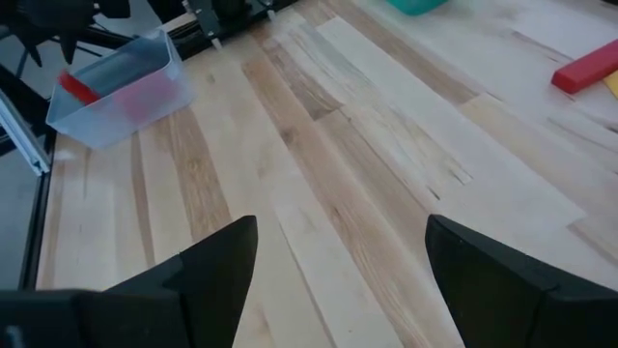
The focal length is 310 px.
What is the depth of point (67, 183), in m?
0.441
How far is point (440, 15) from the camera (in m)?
0.429
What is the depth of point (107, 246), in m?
0.354
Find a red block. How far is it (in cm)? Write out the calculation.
Pixel: (595, 66)
Opposite edges: (582, 57), (595, 81)
Apparent size = sqrt((595 - 582)^2 + (81 - 57)^2) = 27 px
True size: about 2.7 cm
Distance = focal length * true size / apparent size = 310 * 2.7 / 27 = 31.0 cm
